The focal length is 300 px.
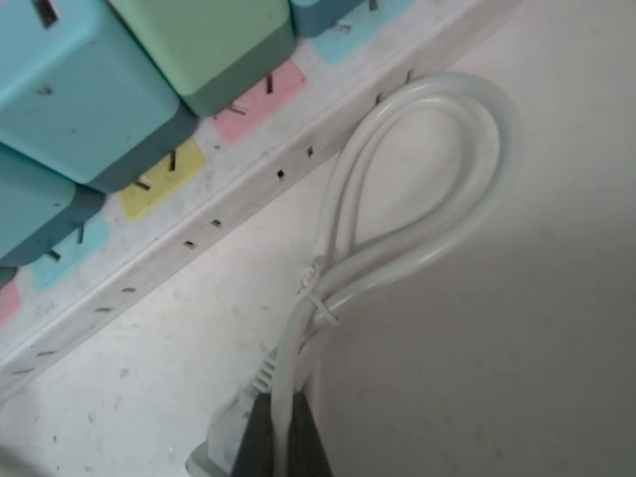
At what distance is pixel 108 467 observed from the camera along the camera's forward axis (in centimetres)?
10.5

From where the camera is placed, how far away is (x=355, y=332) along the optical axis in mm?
105

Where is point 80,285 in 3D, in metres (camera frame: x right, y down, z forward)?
(-0.084, 0.016, 0.096)

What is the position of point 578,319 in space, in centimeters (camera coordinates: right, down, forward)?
(7.7, 2.3, 10.1)

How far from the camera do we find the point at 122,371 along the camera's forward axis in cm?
10.9

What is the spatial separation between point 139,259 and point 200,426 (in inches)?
2.38

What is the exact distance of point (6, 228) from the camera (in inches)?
3.18

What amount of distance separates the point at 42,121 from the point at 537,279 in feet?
0.485

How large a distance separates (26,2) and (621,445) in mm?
189

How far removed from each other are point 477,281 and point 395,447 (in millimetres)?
56

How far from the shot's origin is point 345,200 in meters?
0.109

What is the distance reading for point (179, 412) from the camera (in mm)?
105

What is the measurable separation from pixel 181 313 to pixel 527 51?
0.504 ft

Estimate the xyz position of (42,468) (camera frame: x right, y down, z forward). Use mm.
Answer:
(-110, 86, 107)

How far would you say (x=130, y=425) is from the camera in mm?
106

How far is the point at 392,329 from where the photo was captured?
104mm

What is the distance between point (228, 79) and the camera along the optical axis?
9.3 cm

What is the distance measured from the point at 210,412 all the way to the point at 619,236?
0.142 m
